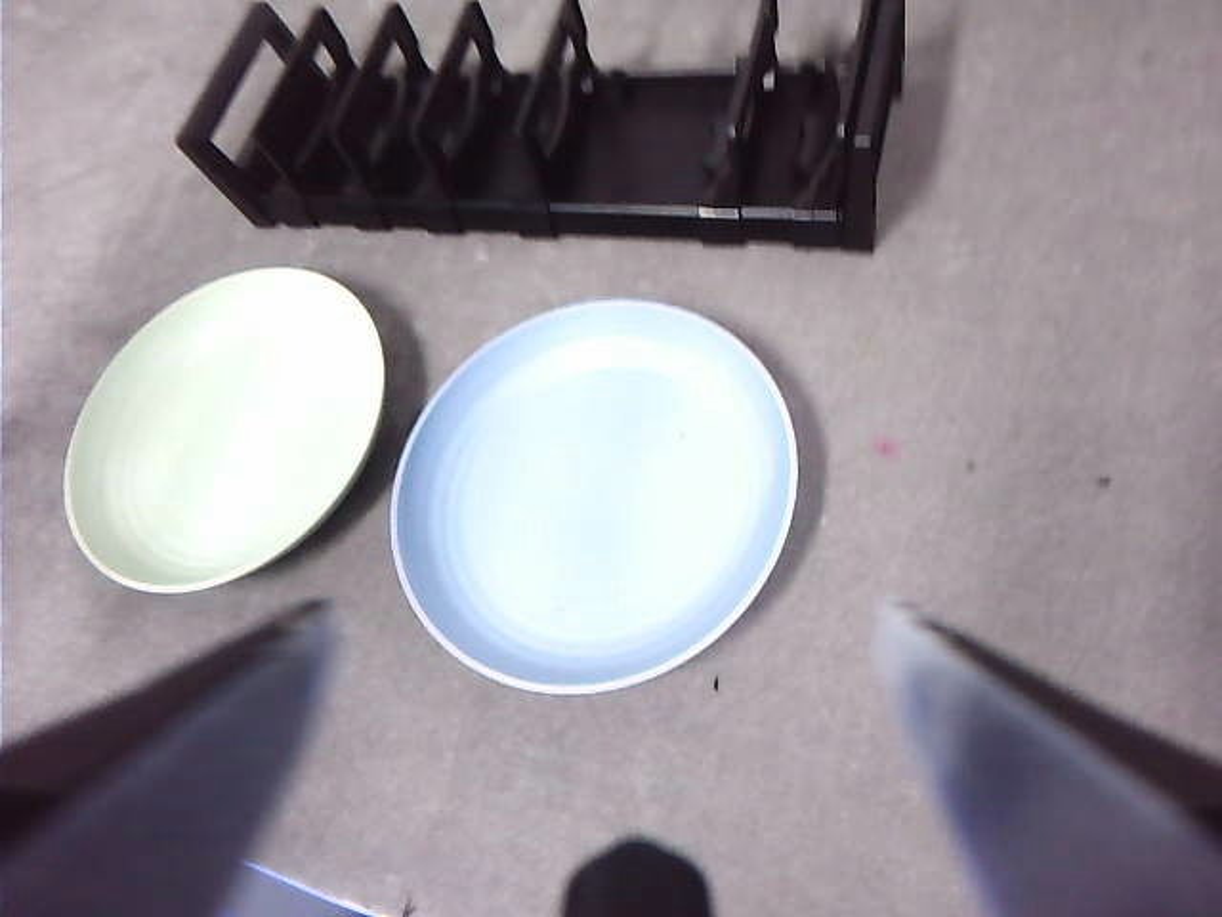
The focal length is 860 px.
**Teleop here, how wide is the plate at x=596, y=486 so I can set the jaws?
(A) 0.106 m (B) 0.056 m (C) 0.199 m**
C

